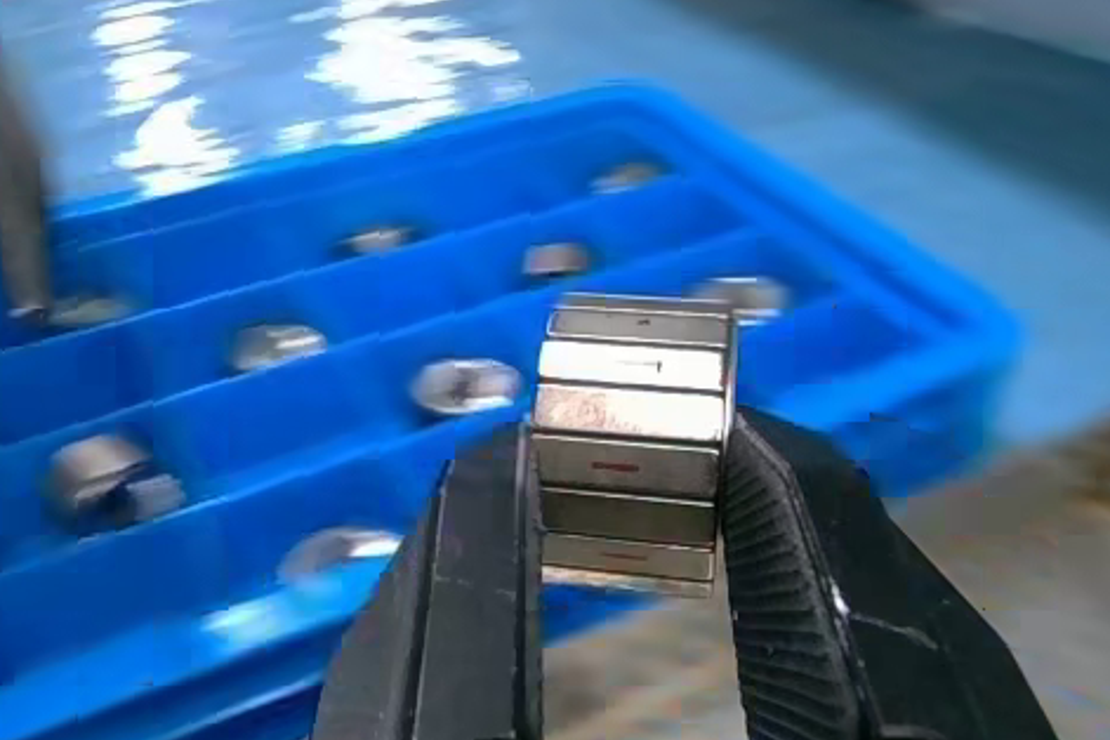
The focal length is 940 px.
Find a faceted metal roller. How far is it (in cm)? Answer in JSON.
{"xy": [632, 415], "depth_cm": 9.5}
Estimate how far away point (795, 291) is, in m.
0.32
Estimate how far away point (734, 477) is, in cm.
9.2
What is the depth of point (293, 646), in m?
0.19
